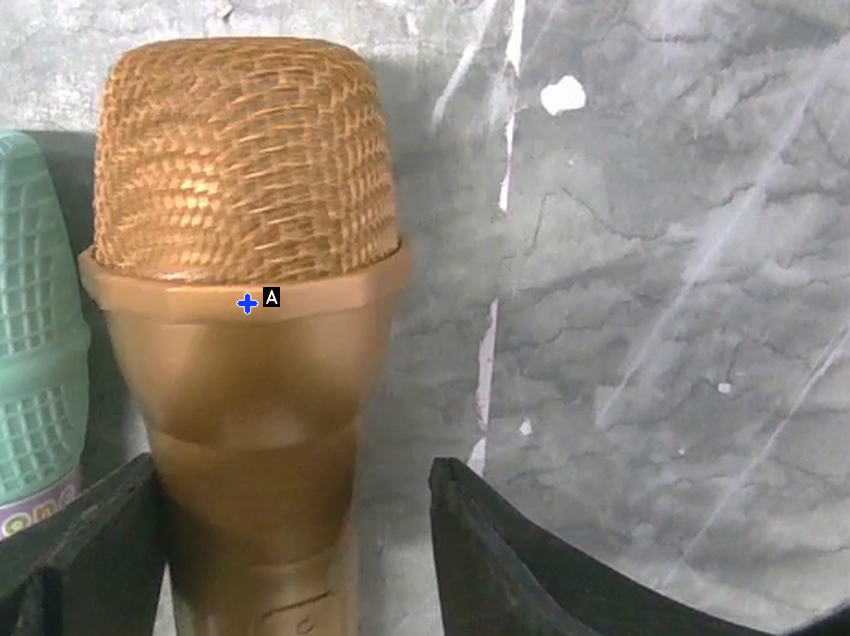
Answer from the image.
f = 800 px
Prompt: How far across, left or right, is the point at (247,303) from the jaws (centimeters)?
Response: Left: 0.5 centimeters

